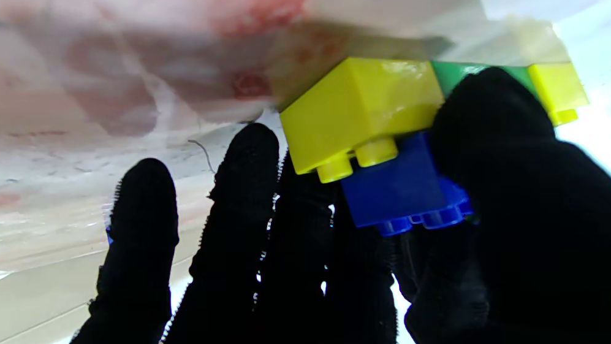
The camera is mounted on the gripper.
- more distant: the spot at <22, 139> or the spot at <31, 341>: spot at <31, 341>
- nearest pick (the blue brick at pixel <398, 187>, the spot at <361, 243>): blue brick at pixel <398, 187>
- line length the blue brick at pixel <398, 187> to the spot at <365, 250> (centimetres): 3
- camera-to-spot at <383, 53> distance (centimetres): 8
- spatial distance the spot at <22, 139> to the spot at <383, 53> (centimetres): 8
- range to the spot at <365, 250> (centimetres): 11
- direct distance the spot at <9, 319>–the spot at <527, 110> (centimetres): 48
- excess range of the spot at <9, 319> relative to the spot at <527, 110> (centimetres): 26
